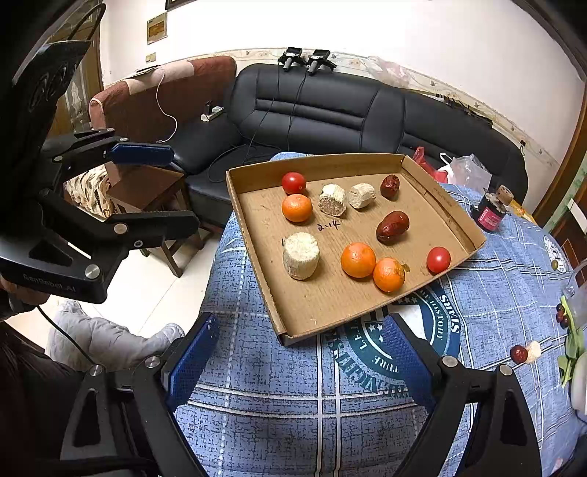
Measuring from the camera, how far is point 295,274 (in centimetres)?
19.9

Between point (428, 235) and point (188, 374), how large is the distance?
1.008 feet

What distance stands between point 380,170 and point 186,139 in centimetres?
100.7

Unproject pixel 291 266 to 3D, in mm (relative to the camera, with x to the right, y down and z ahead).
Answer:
(-7, 12, 193)

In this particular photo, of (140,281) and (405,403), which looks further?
(140,281)

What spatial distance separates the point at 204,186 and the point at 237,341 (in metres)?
0.89

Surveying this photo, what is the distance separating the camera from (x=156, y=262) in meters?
1.03

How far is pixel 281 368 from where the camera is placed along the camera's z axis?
0.525 ft

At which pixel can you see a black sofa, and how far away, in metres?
(330, 106), 0.956 metres

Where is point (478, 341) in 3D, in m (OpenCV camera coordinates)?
(0.205, 0.101, 0.184)

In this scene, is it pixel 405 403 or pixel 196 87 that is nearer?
pixel 405 403

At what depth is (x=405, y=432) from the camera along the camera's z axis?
0.424ft

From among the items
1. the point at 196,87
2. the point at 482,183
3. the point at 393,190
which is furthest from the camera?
the point at 196,87

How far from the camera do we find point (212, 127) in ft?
3.42

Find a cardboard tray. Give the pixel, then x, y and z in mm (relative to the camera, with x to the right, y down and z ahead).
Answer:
(330, 164), at (44, -125, 302)

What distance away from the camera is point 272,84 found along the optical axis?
0.97 metres

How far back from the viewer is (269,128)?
1081mm

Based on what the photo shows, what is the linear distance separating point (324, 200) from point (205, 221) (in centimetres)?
93.8

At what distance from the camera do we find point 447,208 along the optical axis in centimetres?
28.9
